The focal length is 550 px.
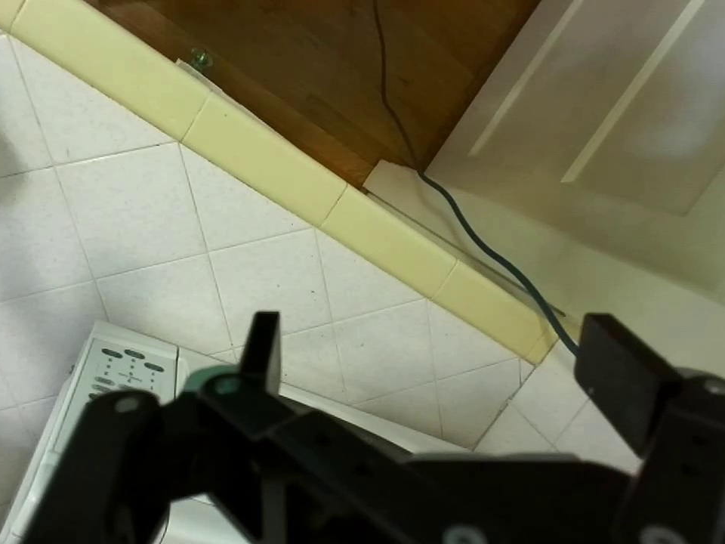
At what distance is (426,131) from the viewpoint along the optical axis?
6.014 feet

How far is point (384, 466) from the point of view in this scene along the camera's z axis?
0.283 feet

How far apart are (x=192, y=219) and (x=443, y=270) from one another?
28.8cm

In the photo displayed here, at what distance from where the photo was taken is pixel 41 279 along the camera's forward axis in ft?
1.76

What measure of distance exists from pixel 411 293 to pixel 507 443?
0.22 meters

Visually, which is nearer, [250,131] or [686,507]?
[686,507]

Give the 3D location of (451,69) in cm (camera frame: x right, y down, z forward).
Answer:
(28.1, -64.6, 179.2)

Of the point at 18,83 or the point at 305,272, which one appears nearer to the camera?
the point at 18,83

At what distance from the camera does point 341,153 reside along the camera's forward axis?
1778 millimetres

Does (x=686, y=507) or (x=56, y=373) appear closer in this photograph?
(x=686, y=507)

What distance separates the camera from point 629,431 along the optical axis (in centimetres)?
13.9

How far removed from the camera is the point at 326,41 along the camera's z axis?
1655mm

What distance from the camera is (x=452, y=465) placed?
0.320 ft

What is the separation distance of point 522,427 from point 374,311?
0.23 m

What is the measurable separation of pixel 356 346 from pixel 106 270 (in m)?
0.29

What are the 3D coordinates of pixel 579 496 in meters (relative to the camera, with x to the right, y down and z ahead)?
(0.034, 0.035, 0.090)

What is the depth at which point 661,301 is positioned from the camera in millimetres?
676
